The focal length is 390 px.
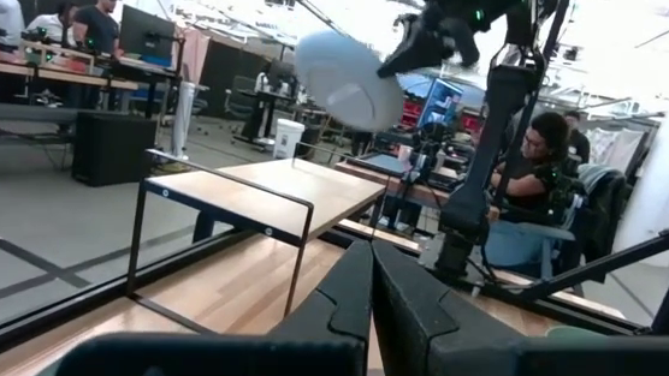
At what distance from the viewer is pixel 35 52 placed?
2.998 meters

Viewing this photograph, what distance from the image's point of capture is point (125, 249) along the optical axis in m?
2.337

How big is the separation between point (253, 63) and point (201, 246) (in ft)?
15.425

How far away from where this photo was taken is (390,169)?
2.020 meters

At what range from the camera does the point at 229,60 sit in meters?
4.928

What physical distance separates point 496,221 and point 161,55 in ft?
12.180

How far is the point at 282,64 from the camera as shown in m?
4.906

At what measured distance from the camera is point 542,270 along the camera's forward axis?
1859mm

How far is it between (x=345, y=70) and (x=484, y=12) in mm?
186

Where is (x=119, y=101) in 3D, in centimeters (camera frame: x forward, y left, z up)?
(355.4, 195.7, 79.0)

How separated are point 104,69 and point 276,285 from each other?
3.587 metres

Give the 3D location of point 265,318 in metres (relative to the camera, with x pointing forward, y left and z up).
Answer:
(0.493, 0.087, -0.166)

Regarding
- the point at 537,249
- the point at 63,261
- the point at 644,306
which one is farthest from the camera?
the point at 644,306

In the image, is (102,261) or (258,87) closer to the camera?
(102,261)

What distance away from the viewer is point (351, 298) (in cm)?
7.0

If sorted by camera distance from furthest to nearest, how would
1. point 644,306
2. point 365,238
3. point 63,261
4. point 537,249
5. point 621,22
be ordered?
point 621,22
point 644,306
point 63,261
point 537,249
point 365,238

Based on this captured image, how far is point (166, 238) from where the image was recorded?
261.7cm

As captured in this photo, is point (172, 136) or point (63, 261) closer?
point (63, 261)

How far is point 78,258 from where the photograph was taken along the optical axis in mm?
2106

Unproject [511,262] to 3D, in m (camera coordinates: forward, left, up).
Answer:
(1.942, -0.893, -0.375)

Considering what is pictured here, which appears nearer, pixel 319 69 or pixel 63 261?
pixel 319 69

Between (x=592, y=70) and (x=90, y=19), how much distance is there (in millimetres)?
5118

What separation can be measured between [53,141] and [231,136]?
2.219 m
